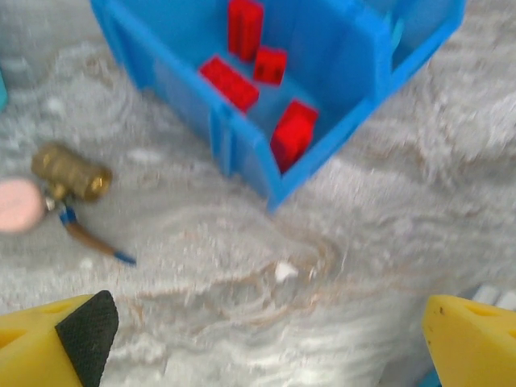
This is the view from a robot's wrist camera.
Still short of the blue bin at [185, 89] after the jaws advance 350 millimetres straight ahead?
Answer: No
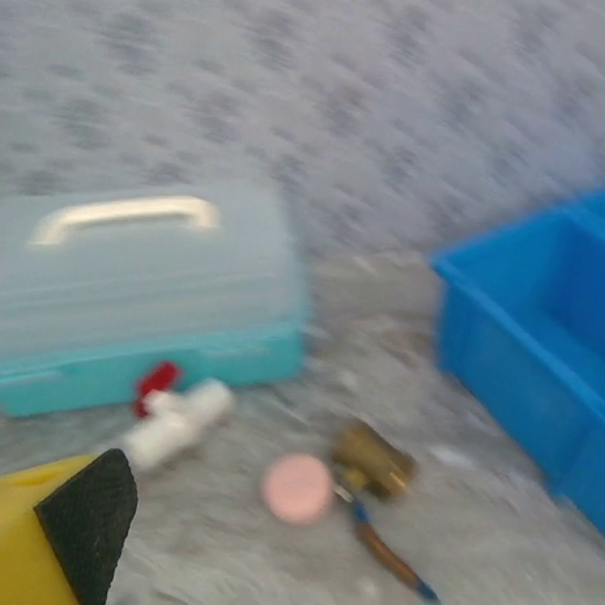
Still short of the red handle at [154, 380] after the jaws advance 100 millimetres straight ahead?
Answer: Yes
